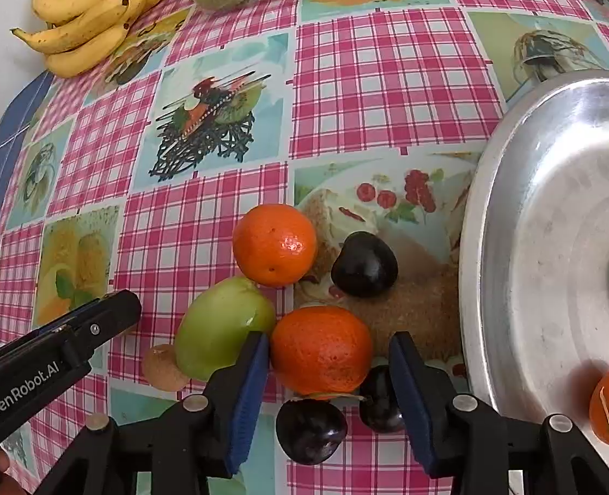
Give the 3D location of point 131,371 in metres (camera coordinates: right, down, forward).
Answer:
(-0.106, 0.074, 0.173)

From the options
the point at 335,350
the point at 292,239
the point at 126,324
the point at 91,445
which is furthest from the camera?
the point at 126,324

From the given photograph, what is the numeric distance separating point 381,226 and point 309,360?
0.07 metres

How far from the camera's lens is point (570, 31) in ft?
0.49

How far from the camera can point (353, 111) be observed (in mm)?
179

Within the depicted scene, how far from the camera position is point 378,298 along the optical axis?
0.478 ft

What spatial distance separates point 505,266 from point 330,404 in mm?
94

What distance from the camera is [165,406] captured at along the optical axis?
16.0 cm

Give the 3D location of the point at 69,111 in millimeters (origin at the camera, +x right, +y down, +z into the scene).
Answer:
(-277, -158, 296)

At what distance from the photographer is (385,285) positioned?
0.438 feet

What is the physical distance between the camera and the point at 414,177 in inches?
6.14

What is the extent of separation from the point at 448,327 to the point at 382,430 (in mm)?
53

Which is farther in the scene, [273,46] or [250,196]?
[273,46]

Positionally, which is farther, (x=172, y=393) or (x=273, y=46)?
(x=273, y=46)

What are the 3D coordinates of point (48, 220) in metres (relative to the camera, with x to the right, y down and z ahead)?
(-0.242, -0.026, 0.246)

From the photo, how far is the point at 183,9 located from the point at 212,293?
1.130 ft

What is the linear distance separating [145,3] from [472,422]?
492 millimetres

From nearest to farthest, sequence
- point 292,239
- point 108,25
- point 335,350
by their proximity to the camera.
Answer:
point 335,350 → point 292,239 → point 108,25

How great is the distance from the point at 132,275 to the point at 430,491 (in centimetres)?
20.5

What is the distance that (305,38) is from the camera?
0.683 feet

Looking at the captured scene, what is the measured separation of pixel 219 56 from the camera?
0.752 ft

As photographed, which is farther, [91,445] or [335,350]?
[335,350]

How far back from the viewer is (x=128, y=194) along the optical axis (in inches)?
8.46
